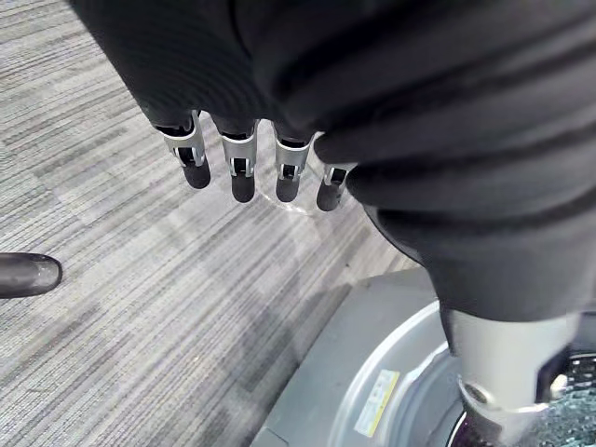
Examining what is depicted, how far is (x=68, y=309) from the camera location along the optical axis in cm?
44.8

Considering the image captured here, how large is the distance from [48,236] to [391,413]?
0.574 m

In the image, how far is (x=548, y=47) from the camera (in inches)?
1.49

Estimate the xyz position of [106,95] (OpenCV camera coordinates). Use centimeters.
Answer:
(-39.4, -26.9, 55.2)

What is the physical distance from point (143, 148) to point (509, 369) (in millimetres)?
643

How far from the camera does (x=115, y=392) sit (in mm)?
449

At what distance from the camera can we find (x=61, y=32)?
1.783 ft

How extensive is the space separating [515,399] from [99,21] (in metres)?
0.189

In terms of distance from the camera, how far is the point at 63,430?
41.1 centimetres

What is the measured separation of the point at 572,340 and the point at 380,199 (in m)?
0.061

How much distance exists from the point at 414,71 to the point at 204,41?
0.148ft

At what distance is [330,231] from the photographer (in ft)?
2.349

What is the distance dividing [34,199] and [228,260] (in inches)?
13.09

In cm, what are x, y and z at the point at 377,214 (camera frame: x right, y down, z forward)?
(2.0, -0.5, 8.0)

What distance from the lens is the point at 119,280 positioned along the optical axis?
19.20 inches

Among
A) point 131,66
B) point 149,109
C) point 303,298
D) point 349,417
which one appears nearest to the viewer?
point 131,66

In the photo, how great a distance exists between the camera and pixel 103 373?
44.8 cm

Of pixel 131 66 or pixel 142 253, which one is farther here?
pixel 142 253

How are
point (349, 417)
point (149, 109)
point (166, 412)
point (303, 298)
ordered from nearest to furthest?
1. point (149, 109)
2. point (349, 417)
3. point (166, 412)
4. point (303, 298)

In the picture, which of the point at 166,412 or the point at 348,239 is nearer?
the point at 166,412

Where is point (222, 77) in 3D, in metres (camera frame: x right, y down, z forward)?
(-0.021, -0.039, 0.071)

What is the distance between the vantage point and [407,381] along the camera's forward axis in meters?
0.330

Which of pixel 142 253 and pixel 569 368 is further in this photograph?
pixel 142 253
